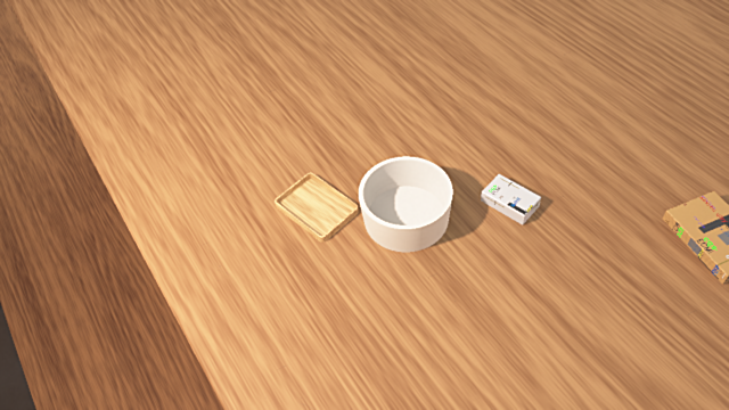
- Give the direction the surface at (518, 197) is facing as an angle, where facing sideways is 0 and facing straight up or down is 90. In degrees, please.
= 90
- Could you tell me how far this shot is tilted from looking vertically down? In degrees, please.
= 39
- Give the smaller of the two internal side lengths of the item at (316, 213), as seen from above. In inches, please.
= 2.2
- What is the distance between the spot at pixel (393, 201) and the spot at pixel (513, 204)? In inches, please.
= 5.1
